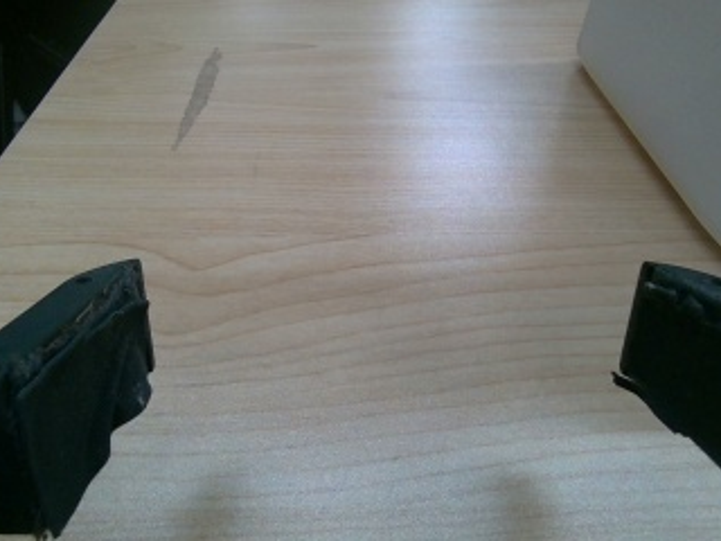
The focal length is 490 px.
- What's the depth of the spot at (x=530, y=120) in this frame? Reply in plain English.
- Its depth is about 221 mm.
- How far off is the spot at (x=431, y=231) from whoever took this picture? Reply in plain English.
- The depth is 169 mm.
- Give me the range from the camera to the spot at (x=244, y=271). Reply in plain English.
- I'd say 151 mm.
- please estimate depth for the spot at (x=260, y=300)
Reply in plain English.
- Looks like 144 mm.
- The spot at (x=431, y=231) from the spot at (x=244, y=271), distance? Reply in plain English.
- approx 65 mm
